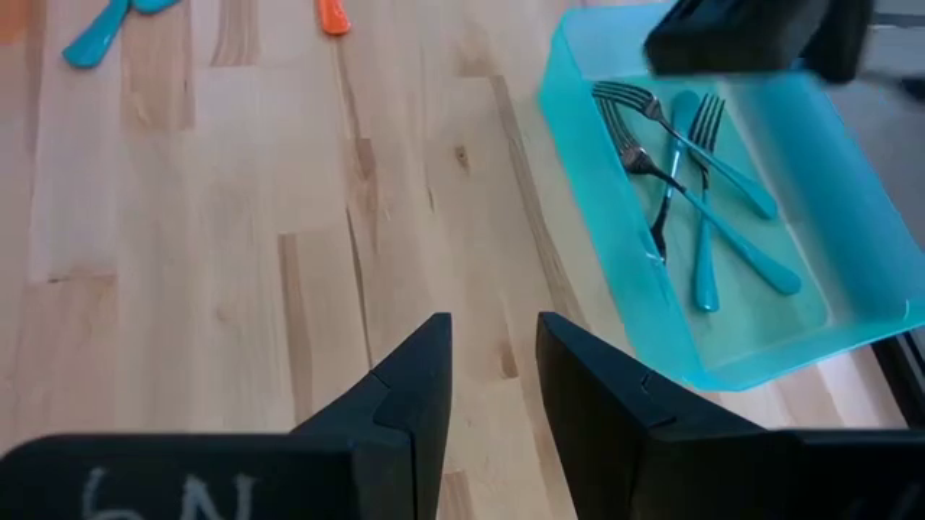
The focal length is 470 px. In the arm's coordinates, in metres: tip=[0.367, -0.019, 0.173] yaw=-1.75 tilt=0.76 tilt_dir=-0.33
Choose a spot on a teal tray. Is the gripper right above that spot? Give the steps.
Teal tray: at (840, 239)
Spot straight below the gripper: (432, 404)
Offset right in the image ≈ 0.292 m
Offset up in the image ≈ 0.117 m
Image right, in the arm's axes = (cos(yaw), sin(yaw)) = (cos(-1.75), sin(-1.75)) = (-0.178, -0.984)
Image up, in the arm's axes = (-sin(yaw), cos(yaw)) = (0.984, -0.178)
Move = offset right × image right + offset up × image up = 0.292 × (-0.178, -0.984) + 0.117 × (0.984, -0.178) = (0.063, -0.308) m
New position = tip + move = (0.367, -0.019) + (0.063, -0.308) = (0.430, -0.327) m
Length of the move = √(0.063² + (-0.308)²) = 0.314 m
Lined up (within 0.02 m)? 0.314 ≥ 0.02, so no
